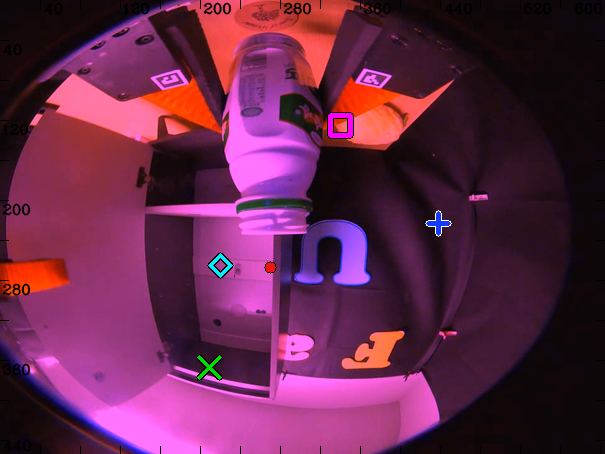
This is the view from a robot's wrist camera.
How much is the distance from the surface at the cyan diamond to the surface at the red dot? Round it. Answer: approximately 7in
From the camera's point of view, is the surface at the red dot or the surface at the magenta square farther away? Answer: the surface at the red dot
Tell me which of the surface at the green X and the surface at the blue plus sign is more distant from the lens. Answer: the surface at the blue plus sign
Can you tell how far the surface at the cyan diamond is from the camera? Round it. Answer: approximately 27in
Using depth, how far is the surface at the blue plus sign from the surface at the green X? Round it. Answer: approximately 44in
